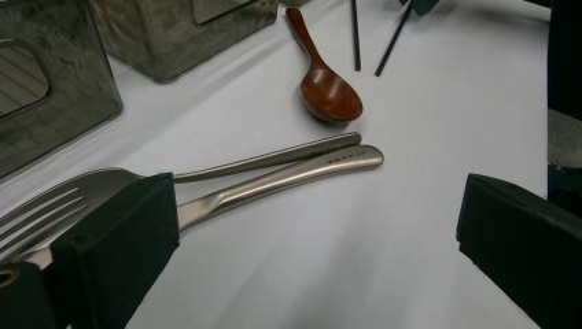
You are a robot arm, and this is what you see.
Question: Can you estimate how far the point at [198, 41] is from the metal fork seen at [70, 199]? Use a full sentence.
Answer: Measured in 3D, the distance from the metal fork seen at [70, 199] to the point at [198, 41] is 14.1 centimetres.

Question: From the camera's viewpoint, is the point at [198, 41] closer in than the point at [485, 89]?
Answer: Yes

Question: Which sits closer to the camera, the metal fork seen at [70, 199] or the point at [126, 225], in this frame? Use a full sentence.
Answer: Looking at the metal fork seen at [70, 199] and the point at [126, 225], the camera sits closer to the point at [126, 225].

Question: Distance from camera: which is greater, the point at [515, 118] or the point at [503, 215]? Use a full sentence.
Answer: Between the point at [515, 118] and the point at [503, 215], the one lying at greater depth is the point at [515, 118].

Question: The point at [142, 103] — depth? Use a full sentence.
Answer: In this image, the depth of the point at [142, 103] is roughly 20.0 centimetres.

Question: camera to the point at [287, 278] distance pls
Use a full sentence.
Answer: Seen from the camera, the point at [287, 278] lies at a depth of 13.8 centimetres.

